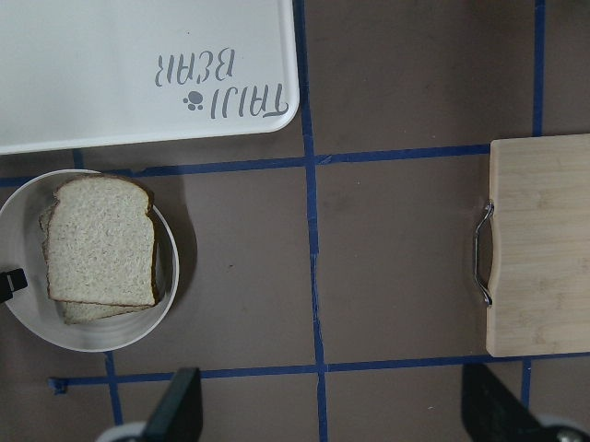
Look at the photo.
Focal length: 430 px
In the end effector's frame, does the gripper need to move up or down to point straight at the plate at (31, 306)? Down
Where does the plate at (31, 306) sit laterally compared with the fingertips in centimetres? Left: 30.1 centimeters
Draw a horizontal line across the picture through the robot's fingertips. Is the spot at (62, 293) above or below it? Above
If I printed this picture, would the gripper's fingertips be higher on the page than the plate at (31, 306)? No
